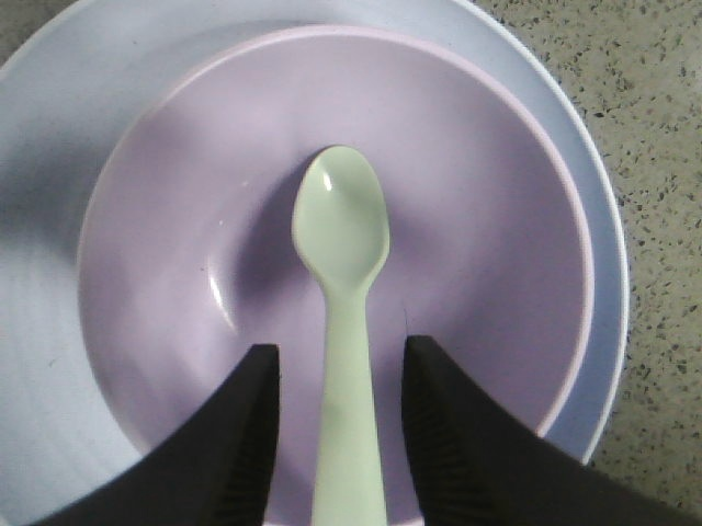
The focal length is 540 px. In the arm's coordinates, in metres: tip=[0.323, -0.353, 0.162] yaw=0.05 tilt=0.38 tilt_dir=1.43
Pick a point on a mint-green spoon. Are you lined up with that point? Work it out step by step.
Mint-green spoon: pixel (341, 235)
Where the gripper would land: (331, 347)
Offset right in the image ≈ 0.006 m
Offset up in the image ≈ 0.032 m
Image right, in the arm's axes = (cos(yaw), sin(yaw)) = (cos(0.05), sin(0.05)) = (0.999, 0.050)
Image up, in the arm's axes = (-sin(yaw), cos(yaw)) = (-0.050, 0.999)
Move = offset right * image right + offset up * image up = 0.006 * (0.999, 0.050) + 0.032 * (-0.050, 0.999) = (0.004, 0.032) m
Goal = tip + move = (0.323, -0.353) + (0.004, 0.032) = (0.327, -0.321) m
Distance to move = sqrt(0.004^2 + 0.032^2) = 0.032 m
Lined up (within 0.02 m)? 0.032 >= 0.02, so no
